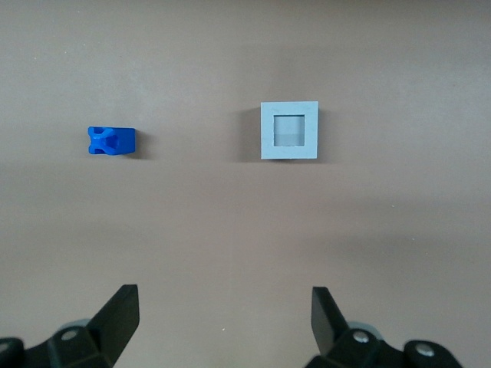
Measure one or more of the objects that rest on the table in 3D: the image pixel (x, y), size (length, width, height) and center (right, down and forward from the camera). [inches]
blue plastic block: [110, 141], [2.1, 1.8, 3.5], [-9.2, -3.1, 20.8] in

